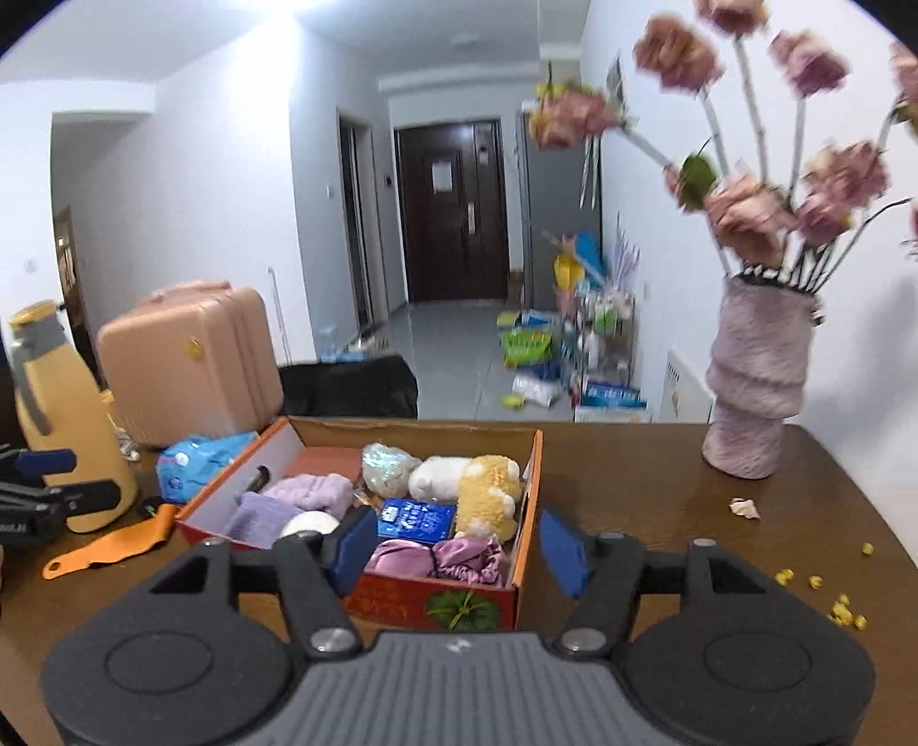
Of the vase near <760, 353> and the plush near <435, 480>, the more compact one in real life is the plush.
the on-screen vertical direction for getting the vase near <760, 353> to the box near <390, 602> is down
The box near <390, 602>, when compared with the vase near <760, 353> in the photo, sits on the left.
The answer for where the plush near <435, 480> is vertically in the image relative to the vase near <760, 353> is down.
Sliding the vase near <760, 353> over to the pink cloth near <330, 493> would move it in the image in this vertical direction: down.
